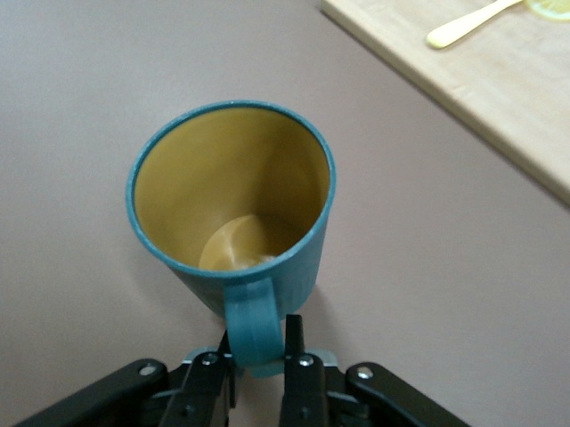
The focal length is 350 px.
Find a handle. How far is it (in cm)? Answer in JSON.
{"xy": [252, 316], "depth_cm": 11.7}
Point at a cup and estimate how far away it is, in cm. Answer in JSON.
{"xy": [230, 186], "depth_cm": 19.6}
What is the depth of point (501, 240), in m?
0.262
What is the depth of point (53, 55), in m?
0.353
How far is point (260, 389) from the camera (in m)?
0.219
